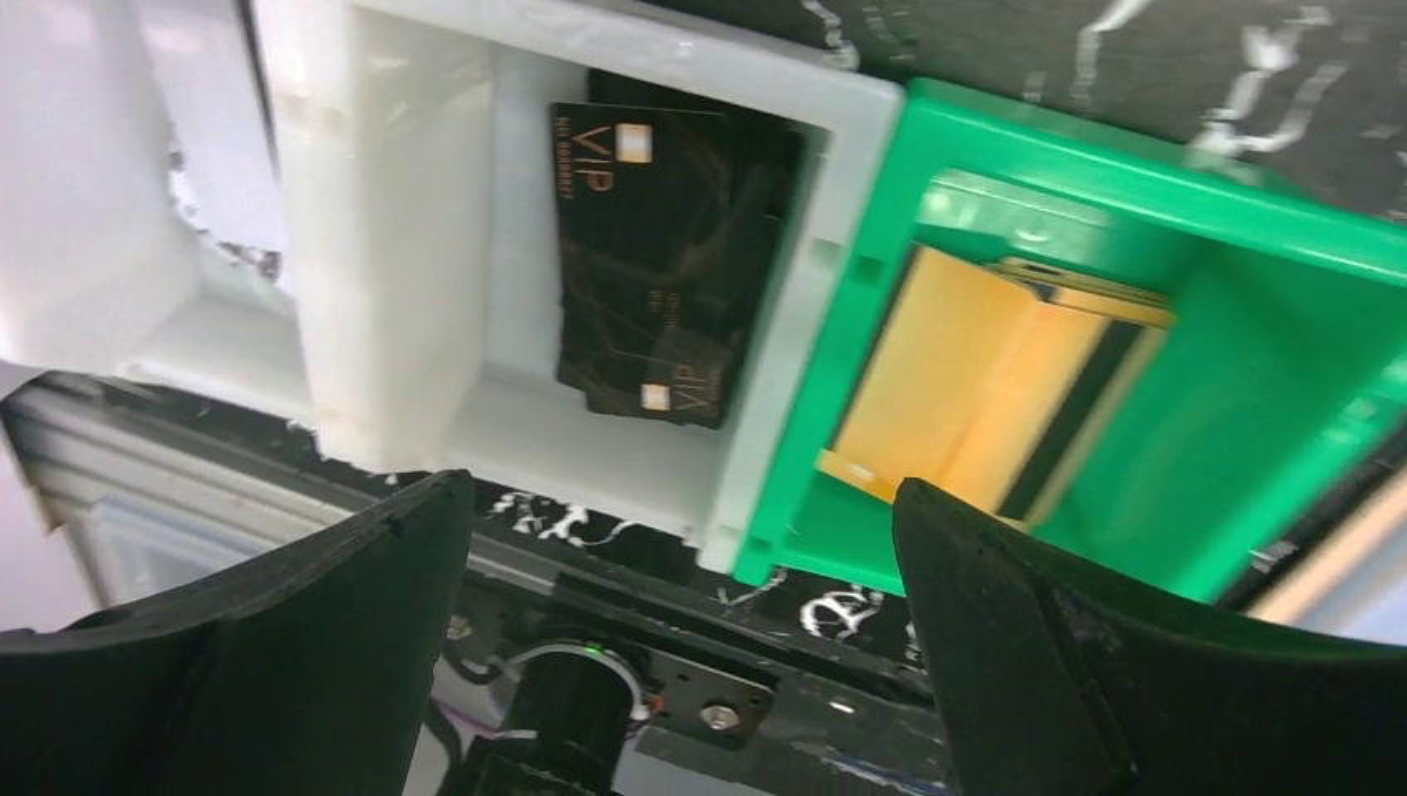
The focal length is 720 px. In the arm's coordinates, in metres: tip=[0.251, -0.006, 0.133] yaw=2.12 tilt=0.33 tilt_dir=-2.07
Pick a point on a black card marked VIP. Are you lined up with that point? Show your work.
Black card marked VIP: at (671, 264)
Where the gripper would land: (737, 285)
Error right in the image ≈ -0.021 m
Error up in the image ≈ 0.006 m
Image right, in the arm's axes = (cos(yaw), sin(yaw)) = (cos(2.12), sin(2.12)) = (-0.522, 0.853)
Image up, in the arm's axes = (-sin(yaw), cos(yaw)) = (-0.853, -0.522)
Move = error right · image right + error up · image up = -0.021 · (-0.522, 0.853) + 0.006 · (-0.853, -0.522) = (0.006, -0.021) m
Target = tip + move = (0.251, -0.006) + (0.006, -0.021) = (0.257, -0.027) m
Distance to move = √(0.006² + (-0.021)²) = 0.022 m
Lined up (within 0.02 m)? 0.022 ≥ 0.02, so no
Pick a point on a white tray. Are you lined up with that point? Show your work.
White tray: at (389, 249)
Where the gripper would land: (737, 285)
Error right in the image ≈ -0.084 m
Error up in the image ≈ 0.029 m
Image right, in the arm's axes = (cos(yaw), sin(yaw)) = (cos(2.12), sin(2.12)) = (-0.522, 0.853)
Image up, in the arm's axes = (-sin(yaw), cos(yaw)) = (-0.853, -0.522)
Move = error right · image right + error up · image up = -0.084 · (-0.522, 0.853) + 0.029 · (-0.853, -0.522) = (0.019, -0.087) m
Target = tip + move = (0.251, -0.006) + (0.019, -0.087) = (0.270, -0.093) m
Distance to move = √(0.019² + (-0.087)²) = 0.089 m
Lined up (within 0.02 m)? 0.089 ≥ 0.02, so no
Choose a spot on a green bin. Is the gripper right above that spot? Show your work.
Green bin: at (1261, 415)
Where the gripper would land: (737, 285)
Error right in the image ≈ 0.134 m
Error up in the image ≈ 0.001 m
Image right, in the arm's axes = (cos(yaw), sin(yaw)) = (cos(2.12), sin(2.12)) = (-0.522, 0.853)
Image up, in the arm's axes = (-sin(yaw), cos(yaw)) = (-0.853, -0.522)
Move = error right · image right + error up · image up = 0.134 · (-0.522, 0.853) + 0.001 · (-0.853, -0.522) = (-0.071, 0.114) m
Target = tip + move = (0.251, -0.006) + (-0.071, 0.114) = (0.180, 0.108) m
Distance to move = √((-0.071)² + 0.114²) = 0.134 m
Lined up (within 0.02 m)? 0.134 ≥ 0.02, so no
